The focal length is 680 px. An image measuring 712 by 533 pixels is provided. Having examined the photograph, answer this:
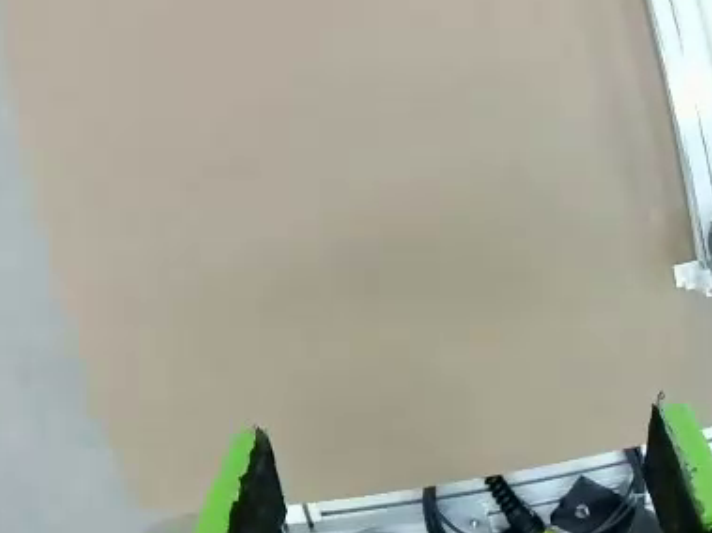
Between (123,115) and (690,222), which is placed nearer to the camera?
(690,222)

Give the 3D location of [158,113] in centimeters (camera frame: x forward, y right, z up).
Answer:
(49.8, -15.2, 11.6)

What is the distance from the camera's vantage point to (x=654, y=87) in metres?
0.43

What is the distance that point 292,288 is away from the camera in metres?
0.51

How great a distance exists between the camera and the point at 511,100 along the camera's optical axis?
1.493 ft

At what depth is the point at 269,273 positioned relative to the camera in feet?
1.68

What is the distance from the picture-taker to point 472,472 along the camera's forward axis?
0.52 metres

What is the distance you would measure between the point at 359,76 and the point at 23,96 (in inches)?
11.29

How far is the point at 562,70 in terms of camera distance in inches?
17.50

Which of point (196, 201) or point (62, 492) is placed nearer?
point (196, 201)

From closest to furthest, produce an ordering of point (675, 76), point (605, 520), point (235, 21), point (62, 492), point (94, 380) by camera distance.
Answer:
point (675, 76)
point (235, 21)
point (94, 380)
point (605, 520)
point (62, 492)

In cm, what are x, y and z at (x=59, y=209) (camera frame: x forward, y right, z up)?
(53.0, -24.8, 4.6)

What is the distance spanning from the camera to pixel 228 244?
51.2cm

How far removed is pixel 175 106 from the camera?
495mm

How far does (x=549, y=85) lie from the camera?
448 millimetres

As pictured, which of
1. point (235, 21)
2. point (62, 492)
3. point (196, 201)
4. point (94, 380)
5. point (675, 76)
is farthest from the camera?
point (62, 492)

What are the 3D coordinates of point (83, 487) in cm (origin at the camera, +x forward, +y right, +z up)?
(127.1, -56.1, -45.0)

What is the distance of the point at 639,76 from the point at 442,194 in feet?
0.54

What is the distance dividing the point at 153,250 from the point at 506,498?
0.43 m

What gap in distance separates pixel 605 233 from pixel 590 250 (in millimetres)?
16

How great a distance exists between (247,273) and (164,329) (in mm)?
89

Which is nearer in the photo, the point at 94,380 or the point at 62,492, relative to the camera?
the point at 94,380

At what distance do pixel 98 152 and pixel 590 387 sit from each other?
0.42m
